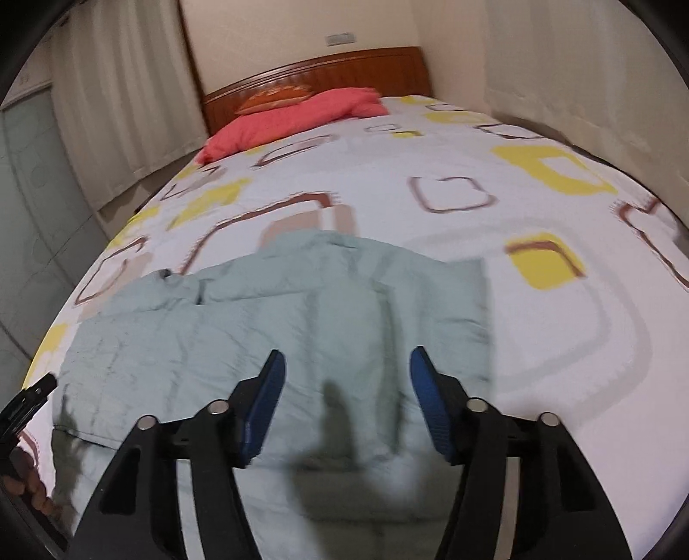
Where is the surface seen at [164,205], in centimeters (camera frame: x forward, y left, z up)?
(67.0, 59.3, 27.0)

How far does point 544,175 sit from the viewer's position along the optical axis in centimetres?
33.9

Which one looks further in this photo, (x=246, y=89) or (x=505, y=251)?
(x=246, y=89)

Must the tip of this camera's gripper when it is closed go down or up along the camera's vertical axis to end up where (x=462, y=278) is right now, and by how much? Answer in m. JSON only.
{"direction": "up", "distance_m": 0.045}

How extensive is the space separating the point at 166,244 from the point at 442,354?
512 millimetres

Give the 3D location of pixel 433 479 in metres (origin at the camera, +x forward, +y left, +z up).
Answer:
(0.111, -0.046, -0.102)

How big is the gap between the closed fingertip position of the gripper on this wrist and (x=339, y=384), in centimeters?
4.1

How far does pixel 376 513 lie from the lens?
0.10 metres

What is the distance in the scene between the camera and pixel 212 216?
1.501ft

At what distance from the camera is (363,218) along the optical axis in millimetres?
323

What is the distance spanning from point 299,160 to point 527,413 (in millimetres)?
641

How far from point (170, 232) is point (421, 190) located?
1.639 ft

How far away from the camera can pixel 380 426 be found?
13.5 centimetres

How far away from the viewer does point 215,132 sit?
50.53 inches

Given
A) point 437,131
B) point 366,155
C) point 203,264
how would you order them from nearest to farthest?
1. point 203,264
2. point 366,155
3. point 437,131

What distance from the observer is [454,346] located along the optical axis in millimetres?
164

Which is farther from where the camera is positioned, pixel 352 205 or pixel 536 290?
pixel 352 205

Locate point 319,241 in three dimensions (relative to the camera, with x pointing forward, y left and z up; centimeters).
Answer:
(26.1, 3.0, 4.8)

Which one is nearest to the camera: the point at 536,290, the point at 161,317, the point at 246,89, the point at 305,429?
the point at 305,429

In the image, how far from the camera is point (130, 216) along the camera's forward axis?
1610 mm

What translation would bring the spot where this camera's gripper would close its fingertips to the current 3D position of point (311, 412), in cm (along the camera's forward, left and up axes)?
(2.4, 2.5, -4.1)

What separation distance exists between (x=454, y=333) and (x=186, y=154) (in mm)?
1920

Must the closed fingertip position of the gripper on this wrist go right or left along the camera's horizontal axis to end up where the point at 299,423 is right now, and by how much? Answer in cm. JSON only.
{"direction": "left", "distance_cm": 3.2}

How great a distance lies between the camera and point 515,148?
448mm

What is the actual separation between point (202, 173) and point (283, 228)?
0.82 metres

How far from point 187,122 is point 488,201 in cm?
175.8

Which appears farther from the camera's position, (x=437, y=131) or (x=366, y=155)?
(x=437, y=131)
